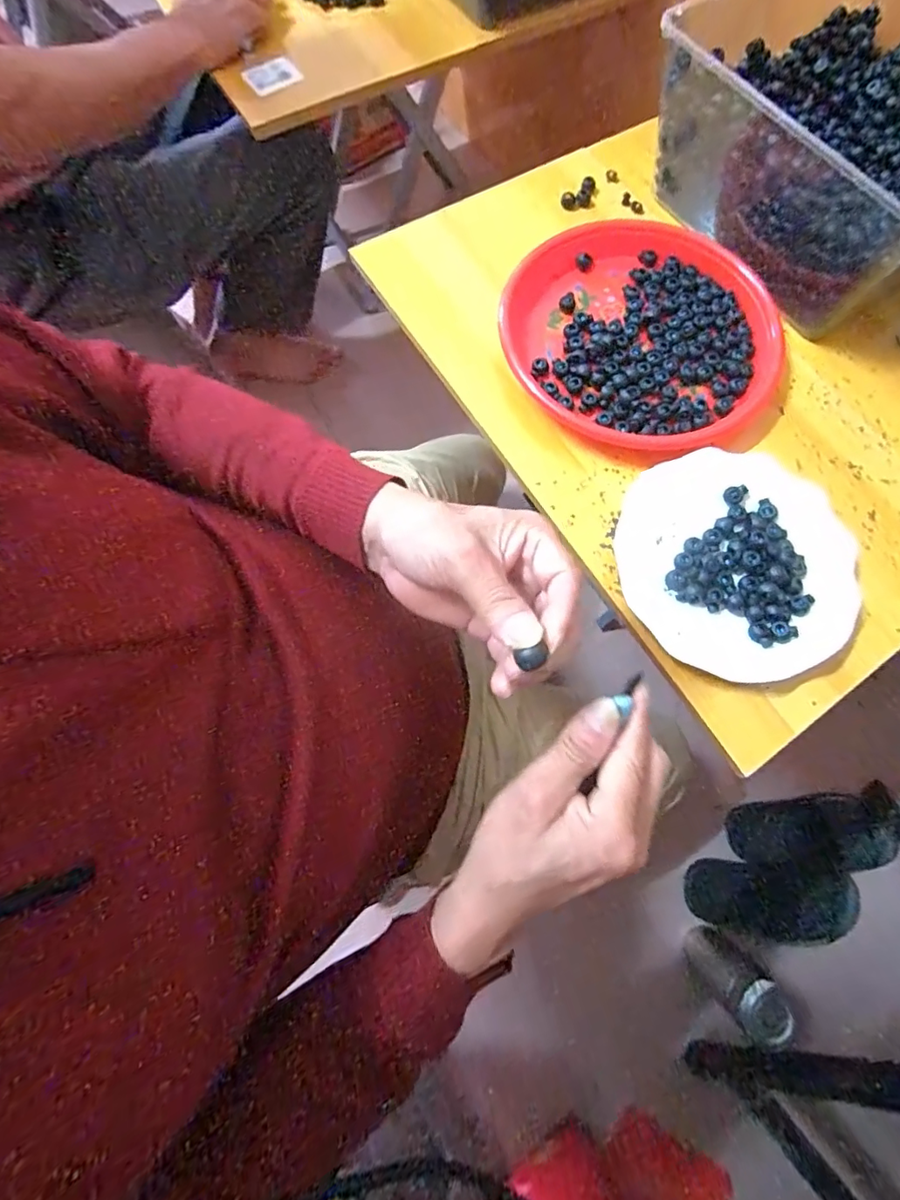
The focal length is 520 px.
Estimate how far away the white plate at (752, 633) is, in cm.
41.4
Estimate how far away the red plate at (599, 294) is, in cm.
48.0
